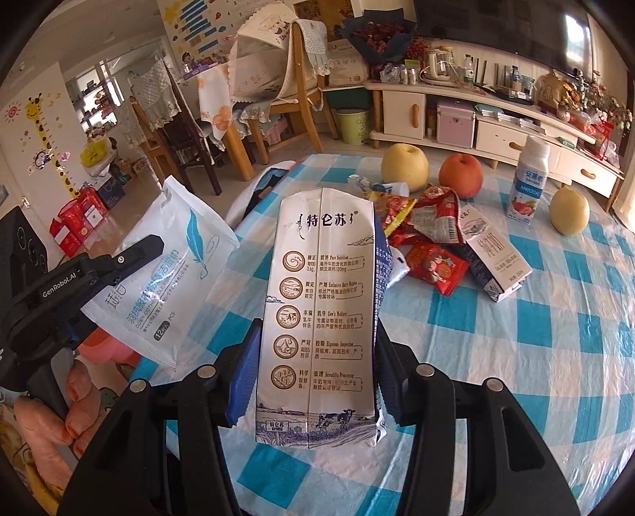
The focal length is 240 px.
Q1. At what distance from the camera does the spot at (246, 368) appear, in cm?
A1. 8.4 centimetres.

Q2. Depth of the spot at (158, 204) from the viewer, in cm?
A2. 16.9 centimetres.

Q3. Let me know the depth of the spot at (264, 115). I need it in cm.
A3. 125.3 centimetres.

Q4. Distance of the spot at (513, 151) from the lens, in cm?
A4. 94.0 centimetres.

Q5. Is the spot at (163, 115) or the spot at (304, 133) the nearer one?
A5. The spot at (163, 115).

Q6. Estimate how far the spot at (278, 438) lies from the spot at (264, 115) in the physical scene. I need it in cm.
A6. 154.8 centimetres.

